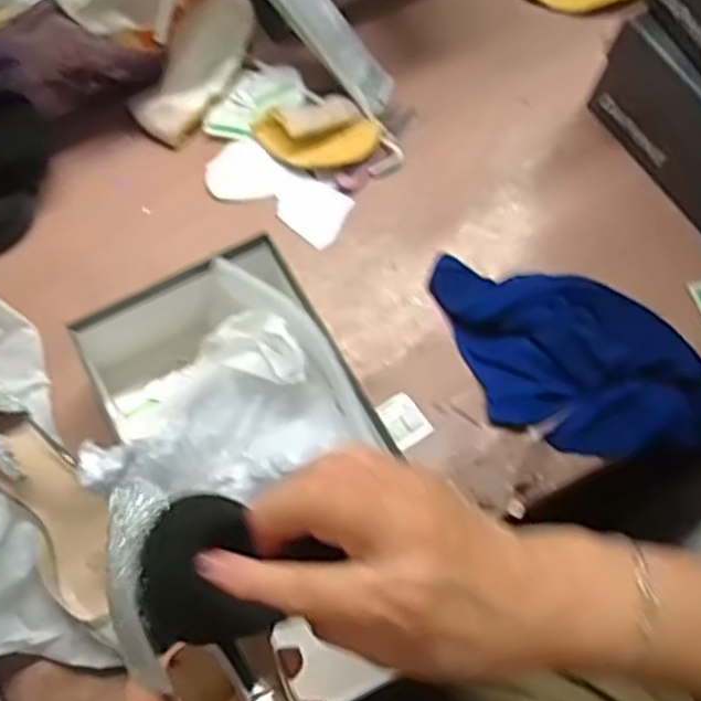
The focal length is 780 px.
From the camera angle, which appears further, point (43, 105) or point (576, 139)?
point (576, 139)

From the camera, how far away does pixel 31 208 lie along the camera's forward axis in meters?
0.632

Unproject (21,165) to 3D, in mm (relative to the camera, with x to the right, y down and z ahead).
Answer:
(-277, -156, 623)

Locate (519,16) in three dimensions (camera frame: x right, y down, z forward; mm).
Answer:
(148, -304, 747)

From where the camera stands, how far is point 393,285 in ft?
2.099

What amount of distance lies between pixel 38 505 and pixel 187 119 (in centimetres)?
34.7

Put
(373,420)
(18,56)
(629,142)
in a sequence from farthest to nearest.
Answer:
(629,142)
(18,56)
(373,420)

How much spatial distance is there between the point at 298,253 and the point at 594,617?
0.398 meters

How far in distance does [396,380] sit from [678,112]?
0.962 ft

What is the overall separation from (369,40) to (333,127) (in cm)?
11.8

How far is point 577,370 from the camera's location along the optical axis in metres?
0.598

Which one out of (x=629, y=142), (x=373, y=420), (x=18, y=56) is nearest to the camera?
(x=373, y=420)

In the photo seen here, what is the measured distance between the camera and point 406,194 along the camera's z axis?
0.674m

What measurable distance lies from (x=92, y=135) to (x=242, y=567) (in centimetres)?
49.4

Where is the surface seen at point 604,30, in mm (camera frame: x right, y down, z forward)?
(217, -281, 730)

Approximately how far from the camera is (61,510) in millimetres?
515

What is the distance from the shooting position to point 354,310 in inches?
24.79

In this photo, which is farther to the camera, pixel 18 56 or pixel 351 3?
pixel 351 3

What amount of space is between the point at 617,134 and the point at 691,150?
0.224 feet

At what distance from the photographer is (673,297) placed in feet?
2.117

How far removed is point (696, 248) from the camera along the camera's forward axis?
26.40 inches

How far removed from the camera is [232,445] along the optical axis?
21.01 inches
